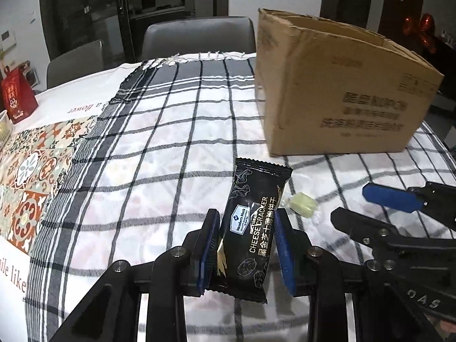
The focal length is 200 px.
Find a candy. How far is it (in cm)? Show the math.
Location: (302, 204)
Opposite edges: (289, 197), (314, 210)
Size in pixels = sqrt((314 - 289)**2 + (210 - 197)**2) = 28 px
Physical size ~ 2.7 cm
Distance = focal length * physical size / size in pixels = 200 * 2.7 / 28 = 19.3 cm
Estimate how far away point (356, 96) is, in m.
0.171
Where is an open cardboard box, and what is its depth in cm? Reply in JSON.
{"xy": [340, 89], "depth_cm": 16.5}
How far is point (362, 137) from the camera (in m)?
0.219
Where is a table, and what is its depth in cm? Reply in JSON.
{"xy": [151, 144], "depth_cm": 24.5}
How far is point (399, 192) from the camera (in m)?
0.128
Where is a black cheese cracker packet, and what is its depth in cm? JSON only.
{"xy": [253, 225], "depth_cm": 11.3}
